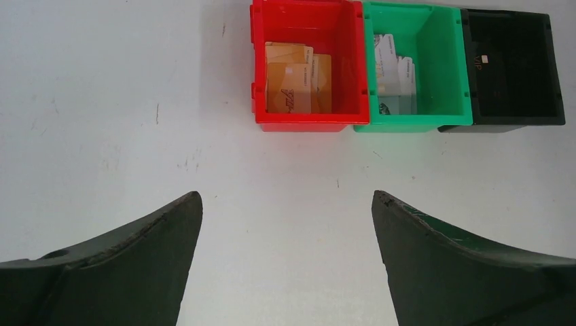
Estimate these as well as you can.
* **the black bin located at x=509, y=44 lateral position vs fingertips:** 30.2 cm right
* **end effector to the black bin located at x=509, y=44 axial:** 29.5 cm
